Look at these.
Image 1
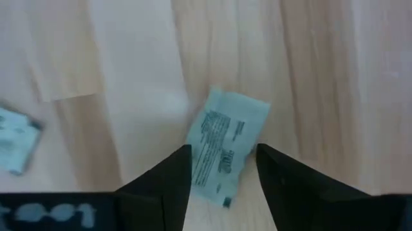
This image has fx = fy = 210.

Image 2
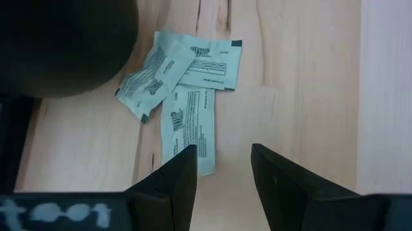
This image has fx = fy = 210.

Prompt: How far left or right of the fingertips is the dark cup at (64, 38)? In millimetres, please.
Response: 71 millimeters to the left

